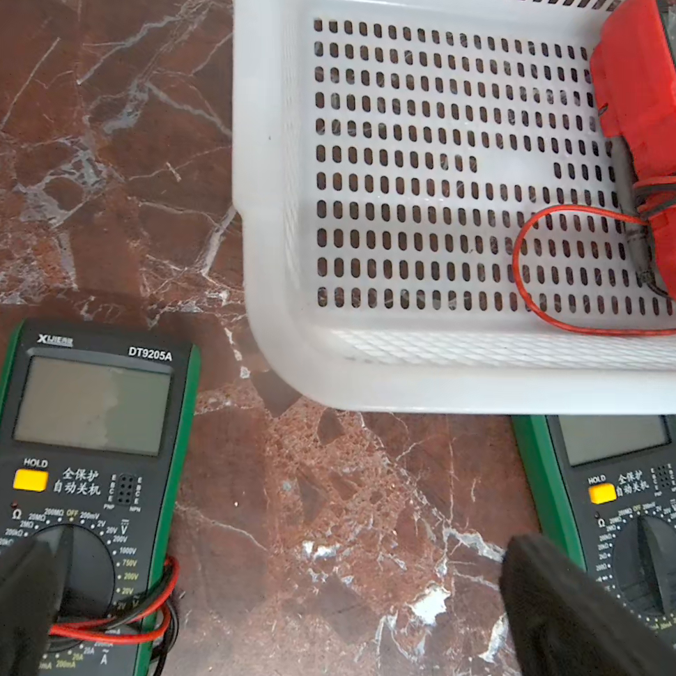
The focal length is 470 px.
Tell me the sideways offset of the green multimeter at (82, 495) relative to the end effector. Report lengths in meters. left by 0.083 meters
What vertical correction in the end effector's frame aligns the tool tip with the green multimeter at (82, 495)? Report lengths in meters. down by 0.074 meters
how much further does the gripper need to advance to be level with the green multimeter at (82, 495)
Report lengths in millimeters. 81 millimeters
